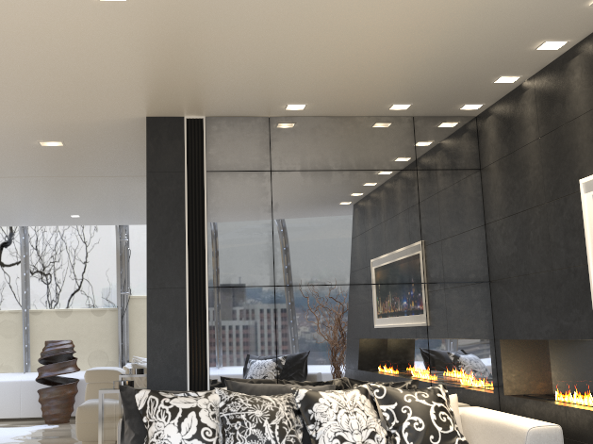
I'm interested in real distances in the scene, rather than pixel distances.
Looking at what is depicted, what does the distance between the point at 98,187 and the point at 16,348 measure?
5.52 m

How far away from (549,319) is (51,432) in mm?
8044

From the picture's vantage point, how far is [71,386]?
12.6 metres

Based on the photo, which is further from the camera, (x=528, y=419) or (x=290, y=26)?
(x=528, y=419)

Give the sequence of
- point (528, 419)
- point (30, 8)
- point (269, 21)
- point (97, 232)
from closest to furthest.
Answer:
point (30, 8) → point (269, 21) → point (528, 419) → point (97, 232)

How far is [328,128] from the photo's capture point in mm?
6514

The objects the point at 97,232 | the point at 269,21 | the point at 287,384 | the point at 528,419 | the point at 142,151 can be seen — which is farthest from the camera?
the point at 97,232

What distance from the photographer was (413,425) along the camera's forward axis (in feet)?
18.3

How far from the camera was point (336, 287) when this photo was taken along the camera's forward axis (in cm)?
635

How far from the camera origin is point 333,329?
20.7 feet

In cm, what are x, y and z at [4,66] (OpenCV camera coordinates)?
(-180, -96, 501)

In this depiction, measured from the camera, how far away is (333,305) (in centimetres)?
633

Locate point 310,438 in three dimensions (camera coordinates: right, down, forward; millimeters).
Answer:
(85, 1381, 5456)

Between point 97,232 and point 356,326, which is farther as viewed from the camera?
point 97,232

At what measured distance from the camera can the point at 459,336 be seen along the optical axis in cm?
644

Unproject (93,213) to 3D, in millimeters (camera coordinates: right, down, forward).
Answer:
(-2738, -112, 11161)

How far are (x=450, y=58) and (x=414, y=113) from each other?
1316mm

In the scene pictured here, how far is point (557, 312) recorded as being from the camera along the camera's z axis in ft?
17.8

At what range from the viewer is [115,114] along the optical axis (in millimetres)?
6218

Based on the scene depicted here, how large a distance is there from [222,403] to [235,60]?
86.6 inches

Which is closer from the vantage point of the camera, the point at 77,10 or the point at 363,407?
the point at 77,10

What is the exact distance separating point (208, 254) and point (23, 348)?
8206mm

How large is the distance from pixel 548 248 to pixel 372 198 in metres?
1.45
